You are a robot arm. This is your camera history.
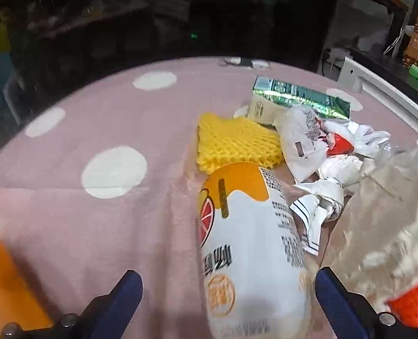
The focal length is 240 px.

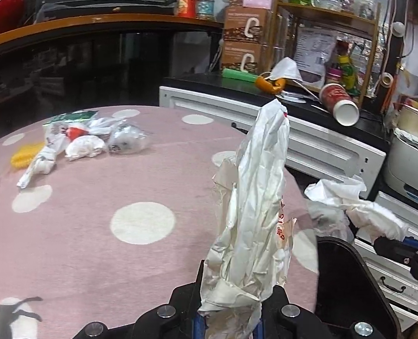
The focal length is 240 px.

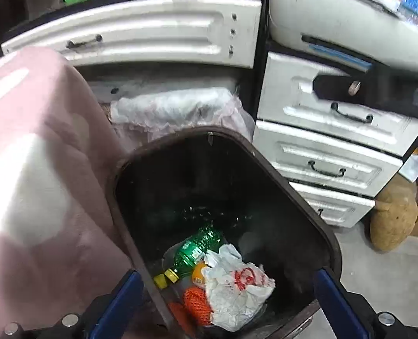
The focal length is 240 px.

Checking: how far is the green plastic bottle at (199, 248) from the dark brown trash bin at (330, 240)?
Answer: Approximately 30.8 cm.
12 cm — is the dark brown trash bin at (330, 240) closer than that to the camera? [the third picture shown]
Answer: no
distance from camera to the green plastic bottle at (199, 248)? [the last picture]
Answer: 48.6 cm from the camera.
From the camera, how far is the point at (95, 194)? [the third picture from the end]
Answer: Depth: 20.3 cm.
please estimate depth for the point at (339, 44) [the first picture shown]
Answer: About 94.8 cm from the camera.
